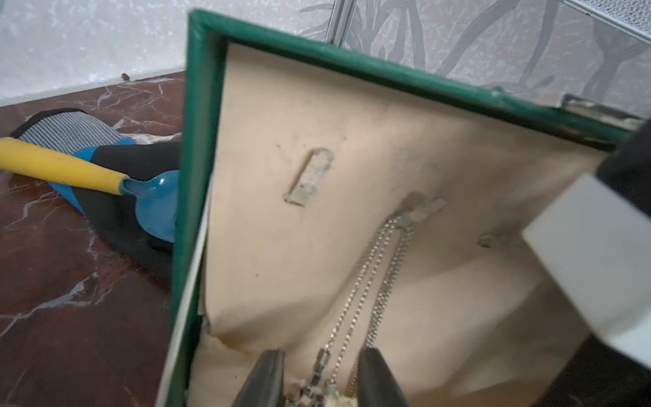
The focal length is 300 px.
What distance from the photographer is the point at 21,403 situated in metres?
0.168

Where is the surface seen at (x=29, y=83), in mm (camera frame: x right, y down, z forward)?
(-330, -126, 323)

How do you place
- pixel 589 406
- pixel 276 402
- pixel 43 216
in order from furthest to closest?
pixel 43 216 > pixel 589 406 > pixel 276 402

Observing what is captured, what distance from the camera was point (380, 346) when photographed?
0.473ft

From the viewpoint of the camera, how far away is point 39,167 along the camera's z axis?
233 mm

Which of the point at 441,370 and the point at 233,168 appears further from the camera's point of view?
the point at 441,370

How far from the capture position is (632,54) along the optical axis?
41.6 centimetres

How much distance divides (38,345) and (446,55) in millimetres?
646

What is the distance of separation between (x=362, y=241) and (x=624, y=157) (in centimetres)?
7.7

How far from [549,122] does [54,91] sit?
0.468m

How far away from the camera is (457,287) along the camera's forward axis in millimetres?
127

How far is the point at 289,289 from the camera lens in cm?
12.8

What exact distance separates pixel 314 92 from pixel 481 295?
104 millimetres

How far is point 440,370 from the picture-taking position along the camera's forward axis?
15.1 cm

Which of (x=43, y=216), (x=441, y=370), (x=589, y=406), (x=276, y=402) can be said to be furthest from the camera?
(x=43, y=216)

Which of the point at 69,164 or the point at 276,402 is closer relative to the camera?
the point at 276,402

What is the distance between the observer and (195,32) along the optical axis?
6.9cm

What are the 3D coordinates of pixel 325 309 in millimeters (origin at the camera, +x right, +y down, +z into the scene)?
(0, 43, 134)

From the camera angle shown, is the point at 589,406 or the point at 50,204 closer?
the point at 589,406

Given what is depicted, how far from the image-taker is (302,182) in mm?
106

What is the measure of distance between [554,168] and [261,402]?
11.4cm

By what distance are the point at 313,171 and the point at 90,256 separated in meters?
0.218

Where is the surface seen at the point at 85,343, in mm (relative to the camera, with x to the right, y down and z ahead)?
(-155, 84, 193)
